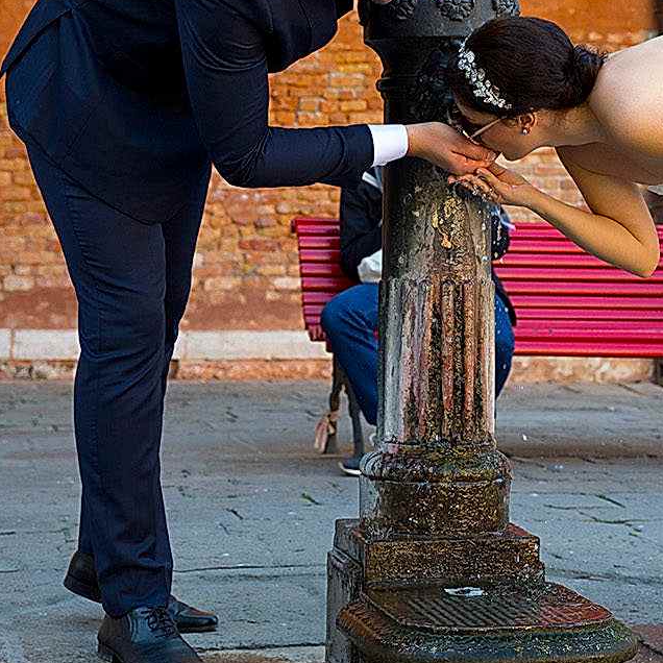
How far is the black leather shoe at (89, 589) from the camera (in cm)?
402.3
